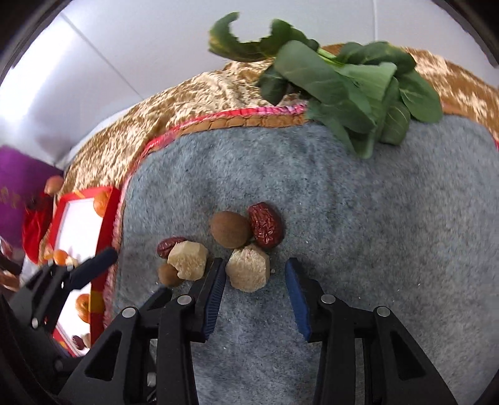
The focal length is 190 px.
Between the pale chunk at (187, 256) and the dark red date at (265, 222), which would min() with key set to pixel x return, the dark red date or the pale chunk? Return JSON.
=> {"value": "the pale chunk"}
Which direction, right or left, should a viewer glance to move from the dark red date over to the pale chunk in this picture? Return JSON.
=> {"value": "left"}
